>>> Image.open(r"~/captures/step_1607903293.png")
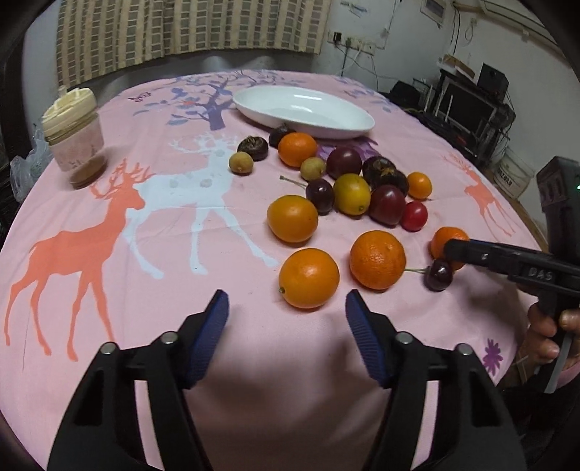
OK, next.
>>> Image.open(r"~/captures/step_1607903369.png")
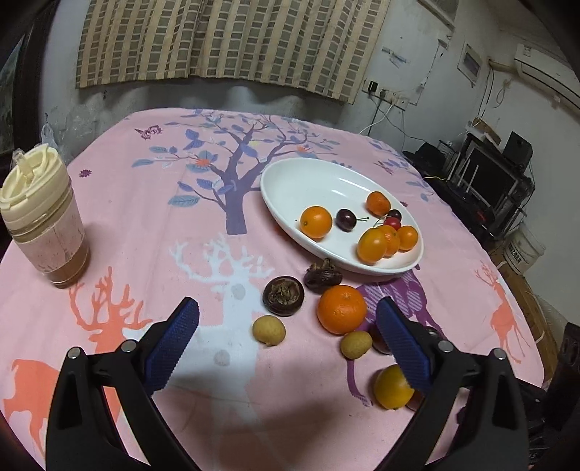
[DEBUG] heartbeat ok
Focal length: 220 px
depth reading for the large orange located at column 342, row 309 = 178 mm
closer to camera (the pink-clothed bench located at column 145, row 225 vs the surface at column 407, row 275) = The pink-clothed bench located at column 145, row 225
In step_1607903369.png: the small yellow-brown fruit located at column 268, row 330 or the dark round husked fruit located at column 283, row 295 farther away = The dark round husked fruit
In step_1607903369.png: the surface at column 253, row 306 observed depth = 195 mm
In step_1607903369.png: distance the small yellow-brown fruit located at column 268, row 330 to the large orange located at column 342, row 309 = 63 mm
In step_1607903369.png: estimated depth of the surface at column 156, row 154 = 334 mm
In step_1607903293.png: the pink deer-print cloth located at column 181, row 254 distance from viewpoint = 159 mm
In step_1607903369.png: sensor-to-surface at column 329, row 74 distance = 778 mm
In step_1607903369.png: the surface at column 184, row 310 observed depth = 94 mm
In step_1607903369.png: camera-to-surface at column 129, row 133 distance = 366 mm
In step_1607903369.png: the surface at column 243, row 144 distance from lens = 426 mm
